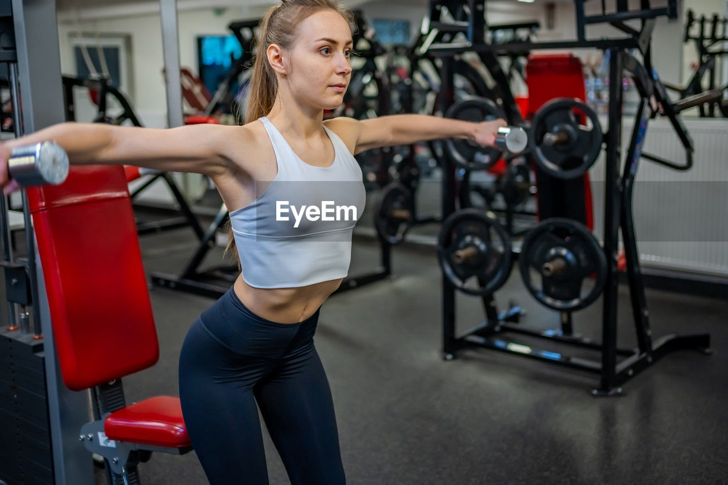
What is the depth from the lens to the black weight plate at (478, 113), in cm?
314.1
